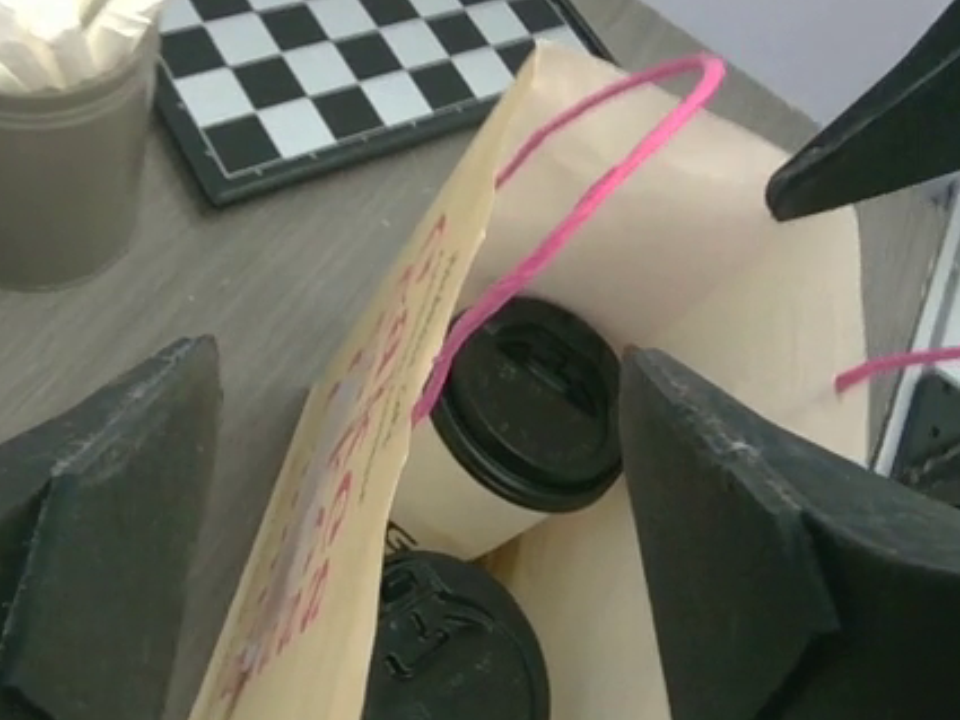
Robot, is the cup @ (37, 154) under 400 millimeters from your finger tips? (Y/N)
=> Y
Give the along-axis distance from the fingertip plane to the bag @ (656, 251). Tell me briefly.
=> 144 millimeters or so.
Ignoring left-right and up-down, how far ahead of the fingers along the gripper's axis is the black lid @ (522, 414)? Tell me briefly.
=> The black lid @ (522, 414) is 104 millimeters ahead.
